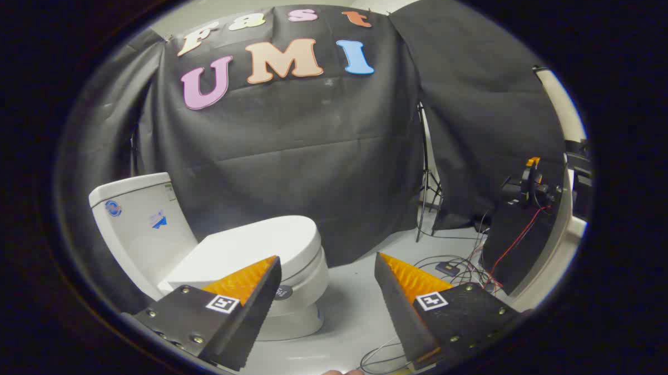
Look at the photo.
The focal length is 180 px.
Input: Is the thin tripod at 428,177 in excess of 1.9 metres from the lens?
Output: No.
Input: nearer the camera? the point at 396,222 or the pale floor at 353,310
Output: The pale floor at 353,310.
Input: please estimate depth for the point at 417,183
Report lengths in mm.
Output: Roughly 988 millimetres.
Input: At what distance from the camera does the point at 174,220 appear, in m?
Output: Roughly 0.444 metres.
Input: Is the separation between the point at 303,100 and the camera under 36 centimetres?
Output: No.
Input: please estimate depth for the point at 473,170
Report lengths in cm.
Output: Roughly 80.1 centimetres.
